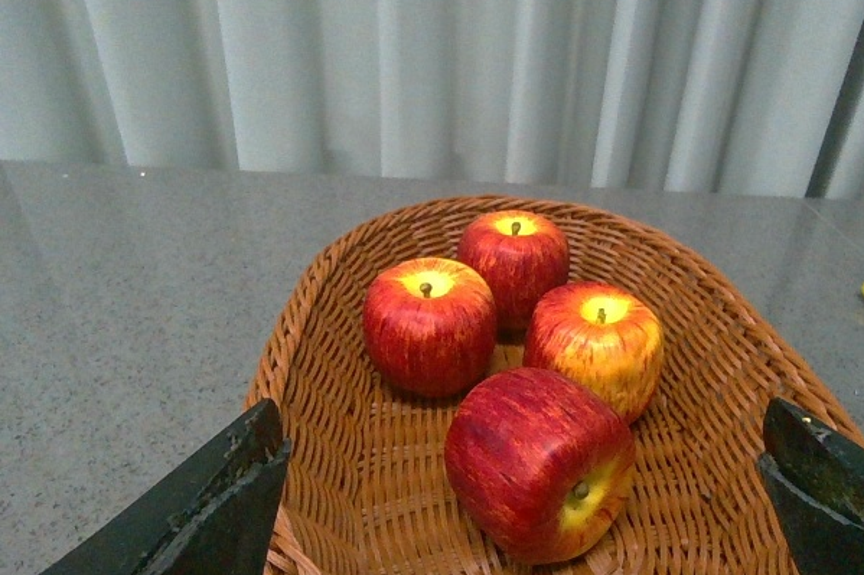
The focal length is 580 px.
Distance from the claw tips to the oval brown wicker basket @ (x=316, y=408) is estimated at 178 mm.
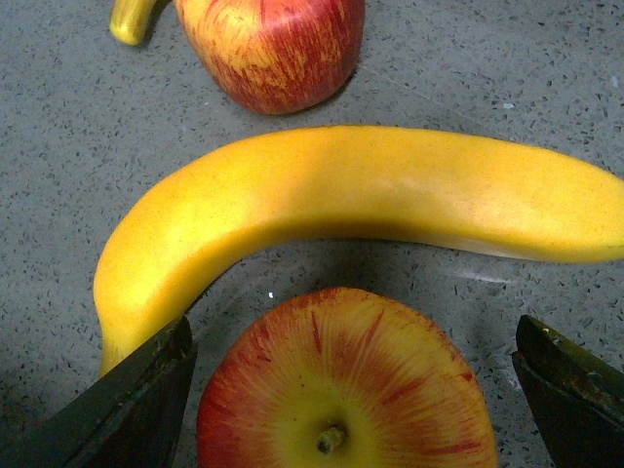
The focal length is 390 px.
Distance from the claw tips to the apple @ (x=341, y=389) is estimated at 28 mm.
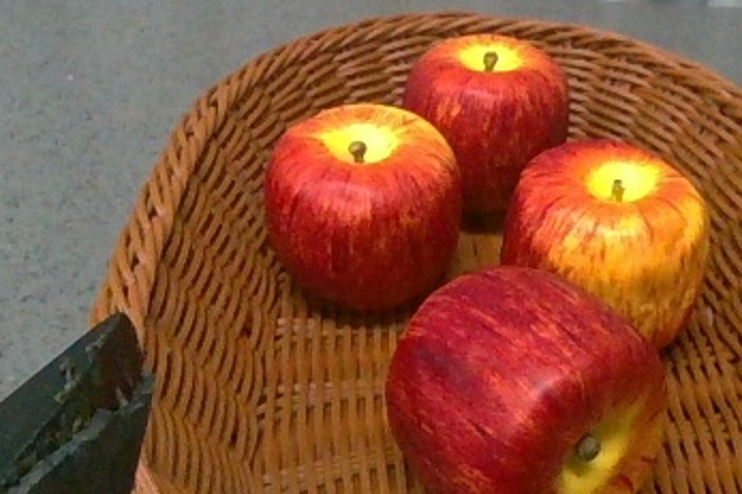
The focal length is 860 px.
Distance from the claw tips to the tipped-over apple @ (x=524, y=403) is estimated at 104 mm.
